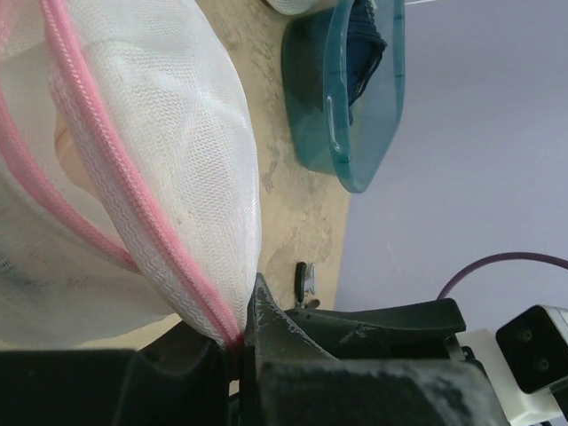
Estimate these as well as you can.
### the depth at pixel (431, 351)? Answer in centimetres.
25.1 centimeters

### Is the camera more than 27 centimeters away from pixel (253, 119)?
yes

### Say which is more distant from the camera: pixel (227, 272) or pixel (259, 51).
pixel (259, 51)

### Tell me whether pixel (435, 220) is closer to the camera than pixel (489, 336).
no

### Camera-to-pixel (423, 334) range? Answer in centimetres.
23.8 centimeters

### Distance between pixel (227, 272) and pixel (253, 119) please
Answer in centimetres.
33.4 centimeters

